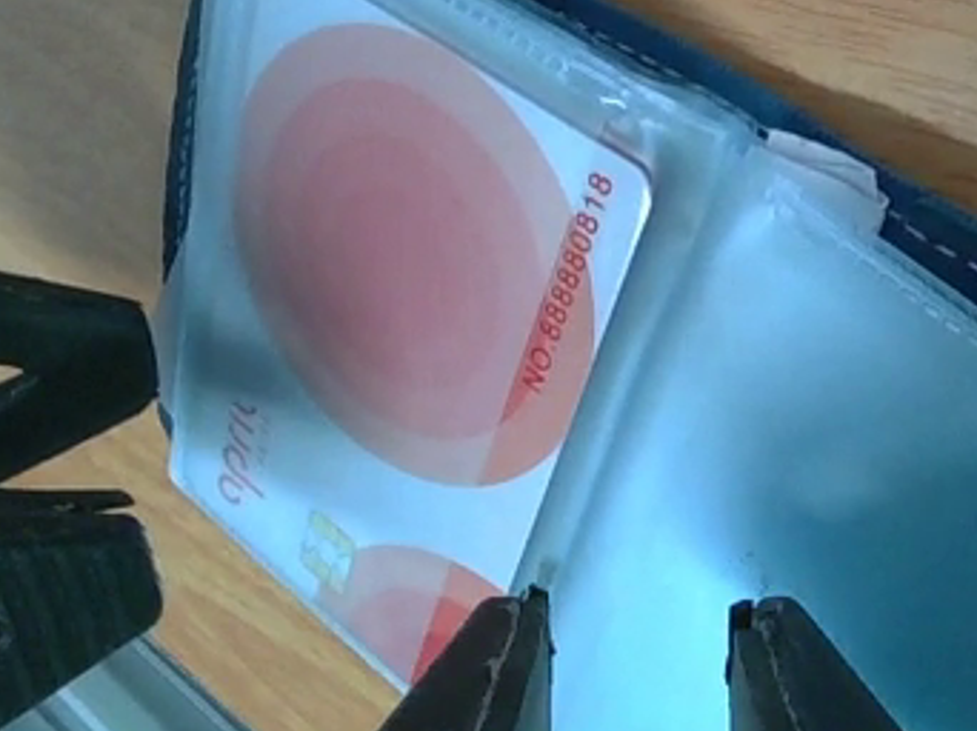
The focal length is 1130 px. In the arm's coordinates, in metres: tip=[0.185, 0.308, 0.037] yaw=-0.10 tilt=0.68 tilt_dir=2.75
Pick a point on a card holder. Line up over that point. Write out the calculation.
Card holder: pixel (847, 406)
Spot straight below the gripper: (733, 583)
Error right in the image: about 0.010 m
Error up in the image: about 0.020 m
Image right, in the arm's axes = (cos(yaw), sin(yaw)) = (cos(-0.10), sin(-0.10)) = (0.995, -0.100)
Image up, in the arm's axes = (-sin(yaw), cos(yaw)) = (0.100, 0.995)
Move = error right * image right + error up * image up = 0.010 * (0.995, -0.100) + 0.020 * (0.100, 0.995) = (0.012, 0.019) m
Target = tip + move = (0.185, 0.308) + (0.012, 0.019) = (0.197, 0.327) m
Length of the move = sqrt(0.012^2 + 0.019^2) = 0.022 m
Already lined up (within 0.02 m)? 0.022 >= 0.02, so no
